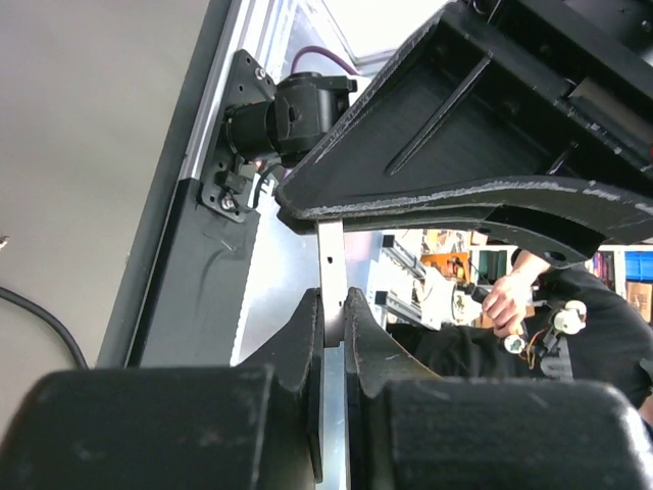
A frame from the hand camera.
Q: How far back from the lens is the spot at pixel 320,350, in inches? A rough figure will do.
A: about 4 in
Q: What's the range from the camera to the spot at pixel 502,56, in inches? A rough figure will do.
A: about 5 in
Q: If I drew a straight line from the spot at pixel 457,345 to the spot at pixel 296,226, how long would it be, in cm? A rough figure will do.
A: about 109 cm
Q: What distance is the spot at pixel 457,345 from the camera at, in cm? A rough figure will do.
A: about 113 cm
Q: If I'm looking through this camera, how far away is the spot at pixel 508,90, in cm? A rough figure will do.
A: about 13 cm
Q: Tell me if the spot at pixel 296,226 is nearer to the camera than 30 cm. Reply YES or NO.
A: YES
